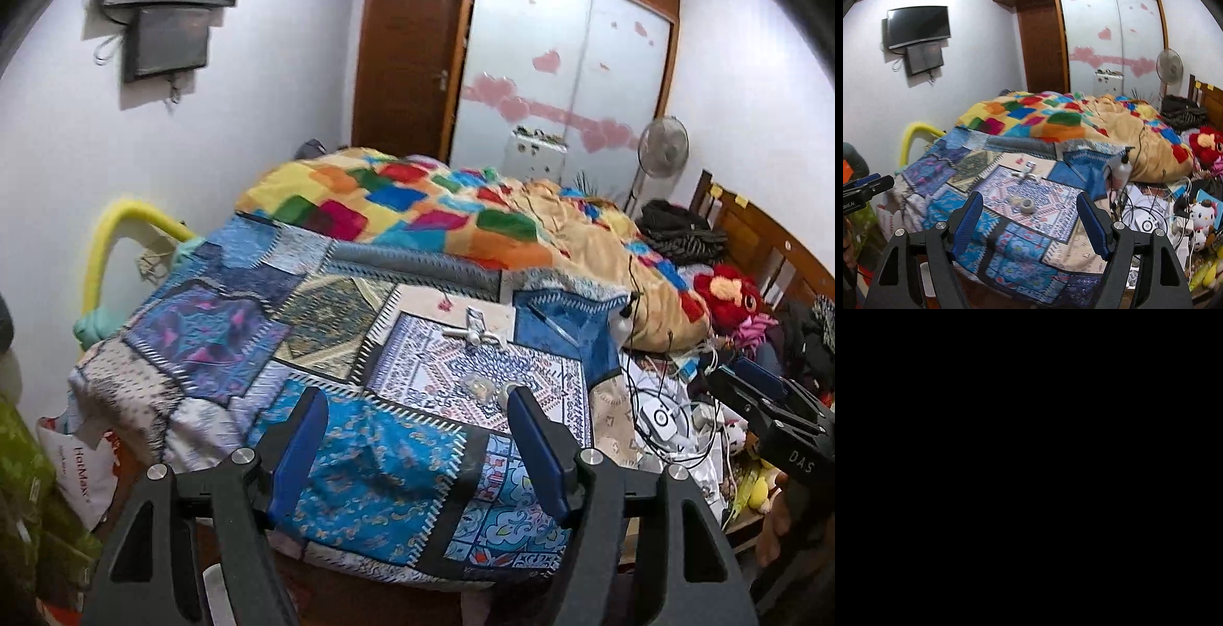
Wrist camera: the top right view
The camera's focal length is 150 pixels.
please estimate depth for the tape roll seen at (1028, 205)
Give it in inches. roughly 15.4 in
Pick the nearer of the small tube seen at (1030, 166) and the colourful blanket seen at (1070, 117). the small tube
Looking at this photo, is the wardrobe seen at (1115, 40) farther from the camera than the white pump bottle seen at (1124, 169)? yep
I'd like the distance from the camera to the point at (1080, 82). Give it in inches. roughly 75.8 in
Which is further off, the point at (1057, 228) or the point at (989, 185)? the point at (989, 185)
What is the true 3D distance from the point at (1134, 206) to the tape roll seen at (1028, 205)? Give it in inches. roughly 14.2 in
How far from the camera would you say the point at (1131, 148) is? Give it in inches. roughly 16.6 in
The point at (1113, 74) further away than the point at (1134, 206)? yep
